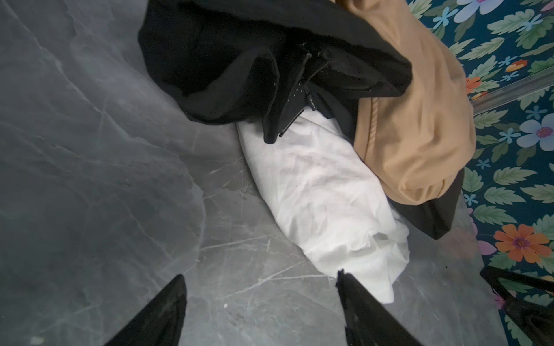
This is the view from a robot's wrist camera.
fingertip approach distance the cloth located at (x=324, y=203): 9 cm
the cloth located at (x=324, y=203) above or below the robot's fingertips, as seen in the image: Above
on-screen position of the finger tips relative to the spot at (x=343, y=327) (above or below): Above
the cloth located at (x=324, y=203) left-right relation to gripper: Right
